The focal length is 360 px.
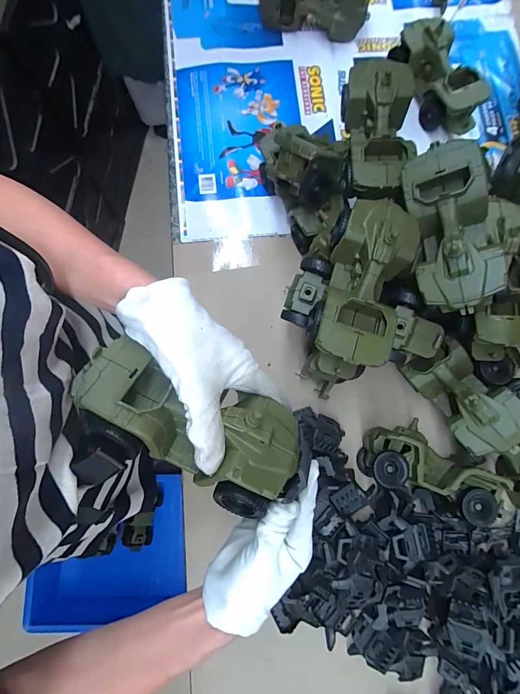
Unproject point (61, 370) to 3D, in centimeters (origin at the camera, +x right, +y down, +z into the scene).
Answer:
(-15.6, 1.8, 28.2)

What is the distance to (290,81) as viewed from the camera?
623 millimetres

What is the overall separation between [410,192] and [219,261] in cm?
28.2

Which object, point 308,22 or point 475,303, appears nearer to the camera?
point 475,303

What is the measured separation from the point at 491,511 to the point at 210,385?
15.13 inches

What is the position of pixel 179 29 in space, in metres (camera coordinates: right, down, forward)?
(-0.146, -0.575, 0.647)

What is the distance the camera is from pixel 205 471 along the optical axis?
262mm

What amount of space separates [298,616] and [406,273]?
1.506ft

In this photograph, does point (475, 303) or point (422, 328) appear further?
point (422, 328)

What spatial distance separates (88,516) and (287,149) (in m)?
0.453

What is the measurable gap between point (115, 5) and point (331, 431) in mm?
1166

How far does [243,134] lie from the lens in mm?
598

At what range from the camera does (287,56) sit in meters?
0.627

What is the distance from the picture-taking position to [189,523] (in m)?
0.498

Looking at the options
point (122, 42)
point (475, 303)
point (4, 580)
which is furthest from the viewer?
point (122, 42)

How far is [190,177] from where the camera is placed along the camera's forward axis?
584 mm

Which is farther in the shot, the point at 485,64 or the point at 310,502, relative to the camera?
the point at 485,64

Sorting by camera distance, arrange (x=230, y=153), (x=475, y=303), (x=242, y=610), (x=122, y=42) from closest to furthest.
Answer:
(x=242, y=610)
(x=475, y=303)
(x=230, y=153)
(x=122, y=42)

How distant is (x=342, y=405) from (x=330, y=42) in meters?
0.632

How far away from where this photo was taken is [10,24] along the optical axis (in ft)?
2.289

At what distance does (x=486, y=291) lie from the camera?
355 mm

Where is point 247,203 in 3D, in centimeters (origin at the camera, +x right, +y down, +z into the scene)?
(-2.1, -23.2, 57.7)

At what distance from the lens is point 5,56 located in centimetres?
68.9
